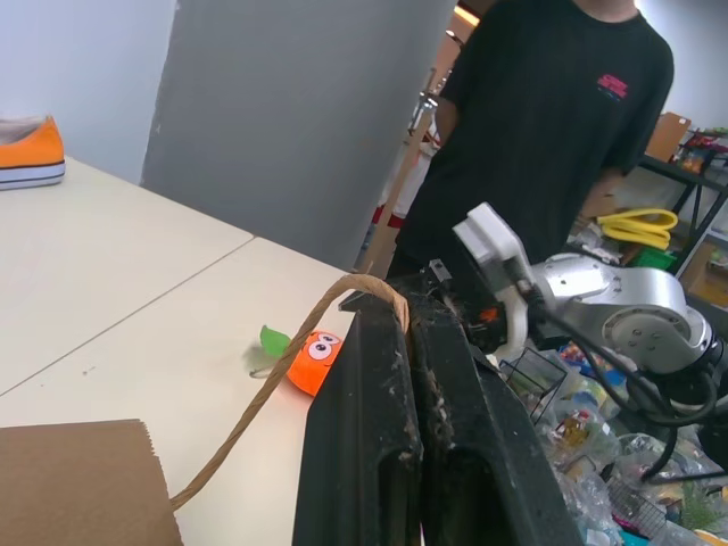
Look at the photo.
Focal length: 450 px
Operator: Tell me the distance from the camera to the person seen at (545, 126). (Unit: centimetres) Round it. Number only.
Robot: 88
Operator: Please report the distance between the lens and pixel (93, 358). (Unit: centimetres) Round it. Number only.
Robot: 34
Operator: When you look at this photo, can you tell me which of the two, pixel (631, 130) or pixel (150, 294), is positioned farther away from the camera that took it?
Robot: pixel (631, 130)
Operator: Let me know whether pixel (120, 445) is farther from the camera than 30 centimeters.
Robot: No.
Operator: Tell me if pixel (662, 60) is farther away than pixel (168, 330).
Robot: Yes.
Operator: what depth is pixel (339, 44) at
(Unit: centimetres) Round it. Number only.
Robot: 90
